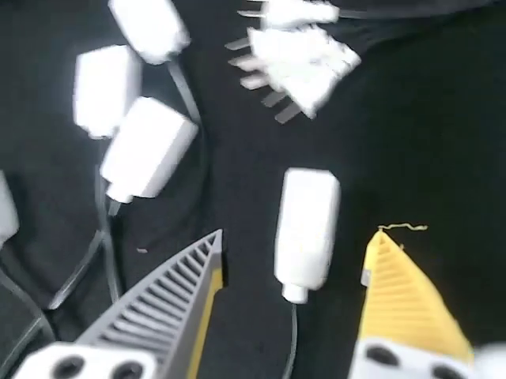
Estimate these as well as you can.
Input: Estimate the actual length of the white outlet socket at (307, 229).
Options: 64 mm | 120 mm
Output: 64 mm
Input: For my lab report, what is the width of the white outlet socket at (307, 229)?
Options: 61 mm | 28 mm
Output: 28 mm
